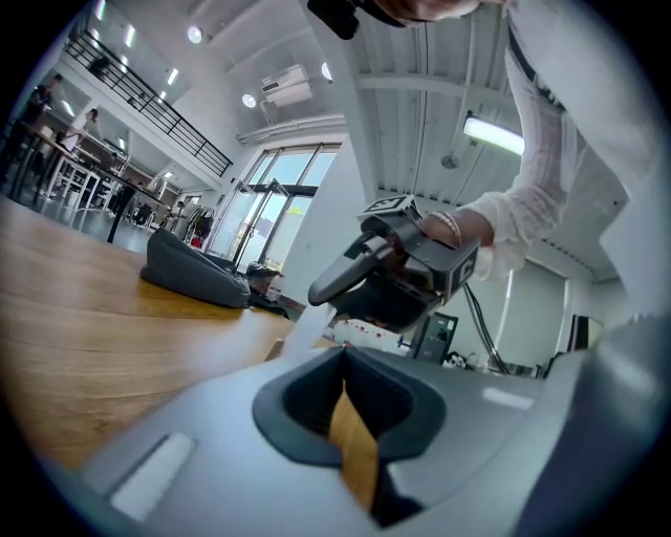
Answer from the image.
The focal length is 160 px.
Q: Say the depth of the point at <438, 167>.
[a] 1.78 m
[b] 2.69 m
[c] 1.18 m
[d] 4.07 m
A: a
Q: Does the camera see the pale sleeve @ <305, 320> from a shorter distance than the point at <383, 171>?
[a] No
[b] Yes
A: b
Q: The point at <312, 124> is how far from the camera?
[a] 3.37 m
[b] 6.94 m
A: a
